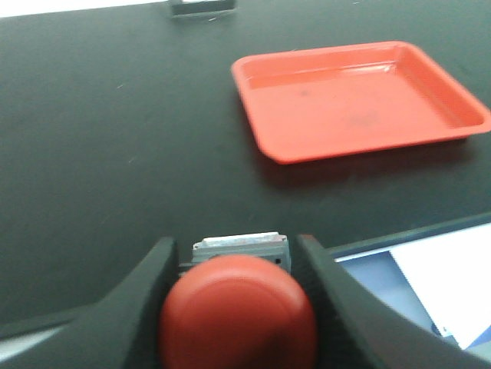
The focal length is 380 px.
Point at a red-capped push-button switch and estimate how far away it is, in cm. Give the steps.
Location: (238, 311)
Edges: (162, 312), (313, 312)
Span in pixels = 313 − 162 = 151 px
Real span ≈ 3.7 cm
Distance = focal length × real span / span in pixels = 380 × 3.7 / 151 = 9.3 cm
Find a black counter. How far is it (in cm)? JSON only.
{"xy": [116, 154], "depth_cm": 52.7}
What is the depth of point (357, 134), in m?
0.549
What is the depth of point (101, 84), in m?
0.659
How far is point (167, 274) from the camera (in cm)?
9.7
